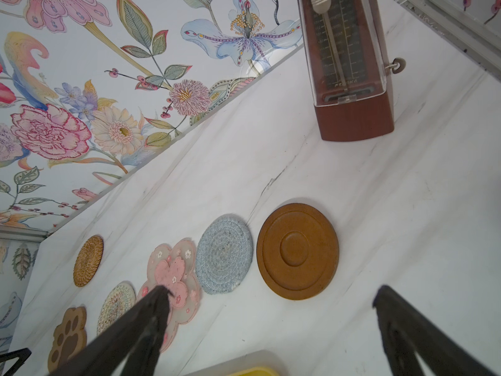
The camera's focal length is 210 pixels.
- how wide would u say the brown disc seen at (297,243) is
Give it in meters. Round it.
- About 0.11 m
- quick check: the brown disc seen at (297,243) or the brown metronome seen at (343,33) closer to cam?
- The brown metronome
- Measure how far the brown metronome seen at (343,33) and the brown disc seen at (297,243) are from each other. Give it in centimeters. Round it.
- About 22 cm
